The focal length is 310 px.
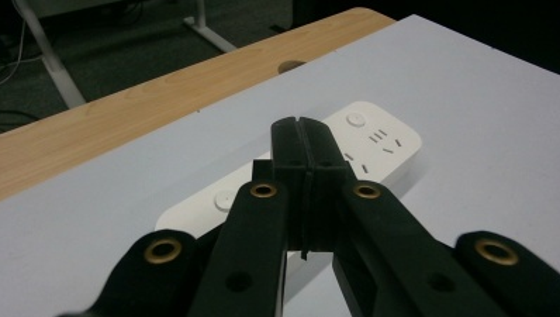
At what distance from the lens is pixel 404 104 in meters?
0.33

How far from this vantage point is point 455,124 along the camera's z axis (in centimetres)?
30.9

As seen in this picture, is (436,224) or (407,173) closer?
(436,224)

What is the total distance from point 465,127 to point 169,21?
1991mm

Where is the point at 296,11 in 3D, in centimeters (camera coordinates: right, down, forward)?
(7.6, -69.4, 143.8)

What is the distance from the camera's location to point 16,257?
184 millimetres

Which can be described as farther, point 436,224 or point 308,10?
point 308,10

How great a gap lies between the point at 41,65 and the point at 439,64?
1.78 metres

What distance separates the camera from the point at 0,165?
0.25 m

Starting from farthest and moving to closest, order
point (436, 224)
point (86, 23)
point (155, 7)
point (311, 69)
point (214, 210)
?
point (155, 7) → point (86, 23) → point (311, 69) → point (436, 224) → point (214, 210)

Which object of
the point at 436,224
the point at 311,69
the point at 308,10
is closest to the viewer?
the point at 436,224

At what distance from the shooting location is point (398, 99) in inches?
13.03

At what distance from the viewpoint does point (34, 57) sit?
1482mm

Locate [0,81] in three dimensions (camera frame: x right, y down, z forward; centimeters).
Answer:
(-128.3, -35.6, 136.2)

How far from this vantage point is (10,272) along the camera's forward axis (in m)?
0.18

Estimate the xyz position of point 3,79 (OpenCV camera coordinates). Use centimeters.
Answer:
(-127.6, -36.4, 136.9)

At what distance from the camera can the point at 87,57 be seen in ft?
5.07

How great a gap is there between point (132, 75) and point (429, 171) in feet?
5.03

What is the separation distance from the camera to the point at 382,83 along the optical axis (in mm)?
350

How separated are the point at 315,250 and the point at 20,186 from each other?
264 millimetres

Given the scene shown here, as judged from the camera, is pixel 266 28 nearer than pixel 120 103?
No

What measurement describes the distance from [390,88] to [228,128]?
192 millimetres

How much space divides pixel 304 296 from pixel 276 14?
7.110 feet
